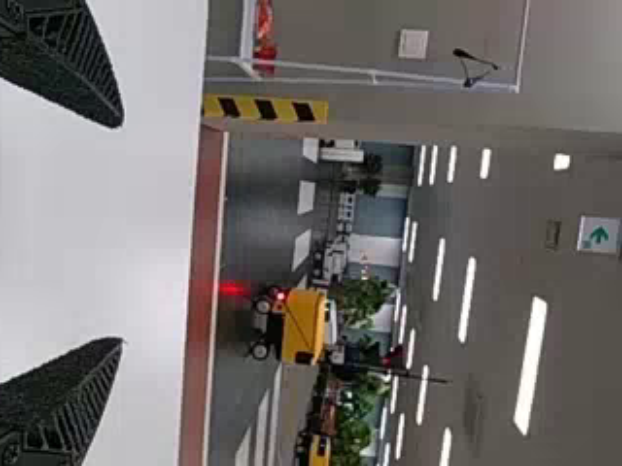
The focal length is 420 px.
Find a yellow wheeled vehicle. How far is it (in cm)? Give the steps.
Pixel: (294, 307)
Edges: (287, 361), (290, 289)
Span in pixels = √((290 − 287)² + (361 − 289)²) = 72 px
True span ≈ 74.2 cm
Depth = focal length × true span ÷ span in pixels = 420 × 74.2 ÷ 72 = 432.8 cm
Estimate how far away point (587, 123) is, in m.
1.794
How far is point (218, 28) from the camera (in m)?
2.050
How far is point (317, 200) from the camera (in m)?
9.110
